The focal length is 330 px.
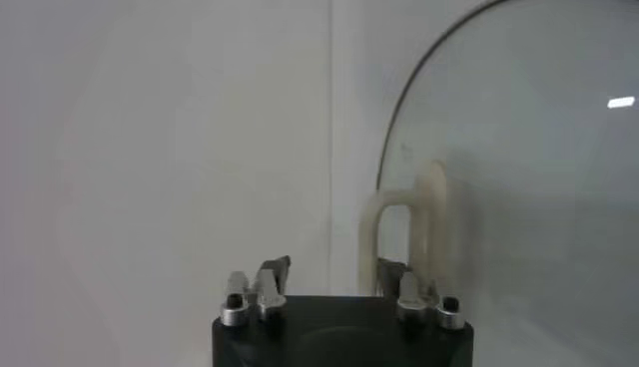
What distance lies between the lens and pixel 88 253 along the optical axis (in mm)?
491

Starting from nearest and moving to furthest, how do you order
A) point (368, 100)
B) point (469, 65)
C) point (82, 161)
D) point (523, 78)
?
point (523, 78) < point (469, 65) < point (368, 100) < point (82, 161)

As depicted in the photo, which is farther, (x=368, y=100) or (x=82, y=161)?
(x=82, y=161)

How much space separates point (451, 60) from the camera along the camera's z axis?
0.688ft

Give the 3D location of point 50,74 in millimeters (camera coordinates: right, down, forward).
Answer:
(-379, -155, 455)

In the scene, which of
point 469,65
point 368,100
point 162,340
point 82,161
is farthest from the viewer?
point 162,340

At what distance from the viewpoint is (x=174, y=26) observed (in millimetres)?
476

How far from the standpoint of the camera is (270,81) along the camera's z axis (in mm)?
511

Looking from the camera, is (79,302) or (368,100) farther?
(79,302)

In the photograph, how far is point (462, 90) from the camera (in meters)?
0.20

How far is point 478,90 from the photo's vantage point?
0.613 ft

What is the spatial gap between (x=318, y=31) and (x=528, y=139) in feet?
1.42

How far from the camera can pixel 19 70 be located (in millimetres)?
447

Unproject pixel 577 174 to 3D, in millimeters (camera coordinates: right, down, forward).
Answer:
(106, -4, 135)

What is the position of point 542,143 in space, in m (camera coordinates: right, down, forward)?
(0.102, -0.019, 0.149)

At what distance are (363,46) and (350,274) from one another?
0.29m

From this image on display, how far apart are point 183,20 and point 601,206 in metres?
0.53

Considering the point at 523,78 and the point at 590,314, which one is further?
the point at 523,78

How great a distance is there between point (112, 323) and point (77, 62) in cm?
39.4

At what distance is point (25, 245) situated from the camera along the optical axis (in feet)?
1.56

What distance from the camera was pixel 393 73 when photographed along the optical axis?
0.984 feet

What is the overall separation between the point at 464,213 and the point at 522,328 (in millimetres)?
88

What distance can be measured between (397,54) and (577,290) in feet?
0.74
